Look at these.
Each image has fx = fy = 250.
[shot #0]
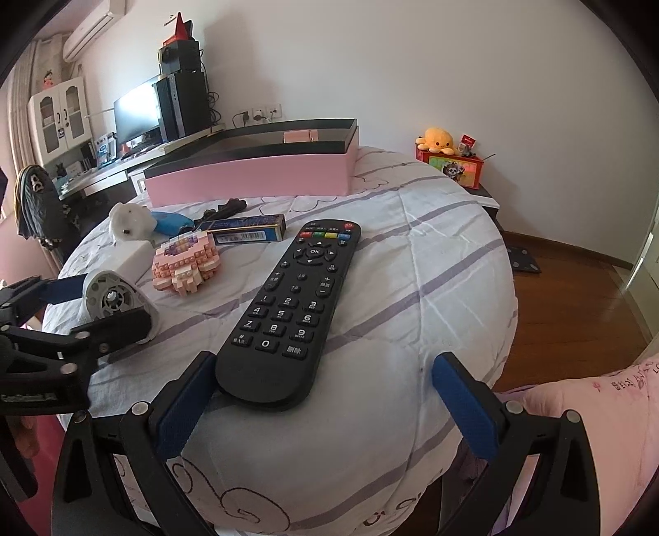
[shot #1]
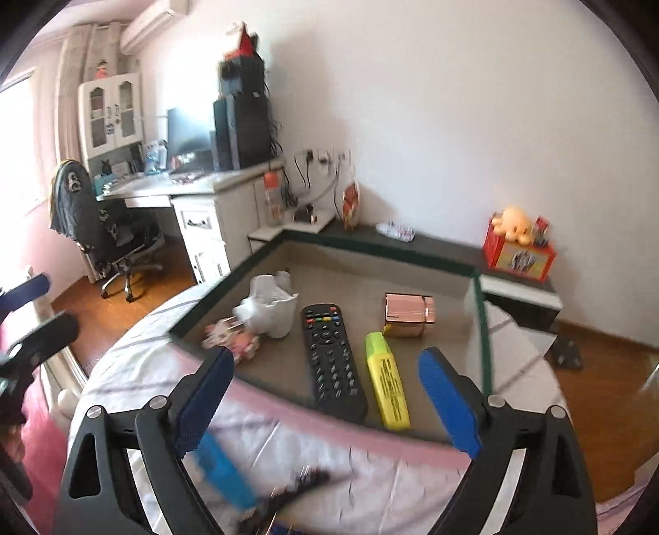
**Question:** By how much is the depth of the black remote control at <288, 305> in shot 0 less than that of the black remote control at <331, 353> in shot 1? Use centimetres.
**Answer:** 10.8 centimeters

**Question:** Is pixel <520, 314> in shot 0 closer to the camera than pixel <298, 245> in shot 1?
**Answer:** nope

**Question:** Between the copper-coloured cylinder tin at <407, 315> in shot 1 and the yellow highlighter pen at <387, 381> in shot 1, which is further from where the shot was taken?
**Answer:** the copper-coloured cylinder tin

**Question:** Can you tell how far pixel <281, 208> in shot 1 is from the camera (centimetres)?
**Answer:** 115.4 centimeters

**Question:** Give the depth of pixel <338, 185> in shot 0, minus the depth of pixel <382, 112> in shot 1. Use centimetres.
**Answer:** -70.7 centimeters

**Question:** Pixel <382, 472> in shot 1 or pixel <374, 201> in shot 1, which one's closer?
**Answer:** pixel <382, 472> in shot 1

